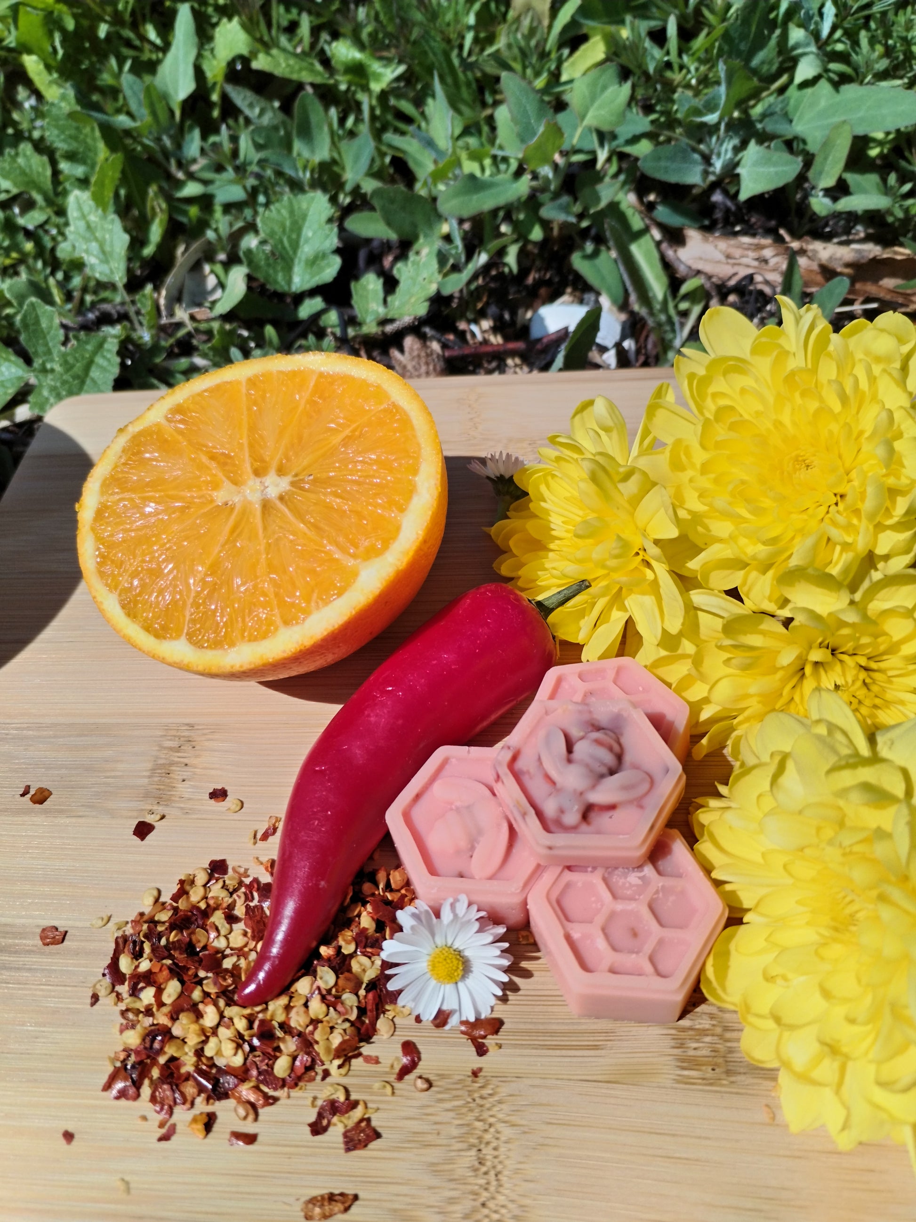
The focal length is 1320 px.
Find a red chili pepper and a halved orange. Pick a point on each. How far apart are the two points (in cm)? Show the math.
Red chili pepper: at (389, 754), depth ~ 27.3 cm
Halved orange: at (264, 517), depth ~ 28.7 cm
Offset across the image ~ 5.7 cm
Depth offset = 28.7 - 27.3 = 1.4 cm
Total distance = sqrt(offset across the image**2 + depth offset**2) = sqrt(5.7**2 + 1.4**2) = 5.9 cm
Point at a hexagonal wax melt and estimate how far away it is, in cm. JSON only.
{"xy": [628, 933], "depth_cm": 25.0}
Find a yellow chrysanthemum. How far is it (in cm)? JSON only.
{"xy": [595, 535], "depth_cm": 26.4}
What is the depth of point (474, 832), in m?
0.261
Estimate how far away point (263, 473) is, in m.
0.292
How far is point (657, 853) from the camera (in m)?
0.257
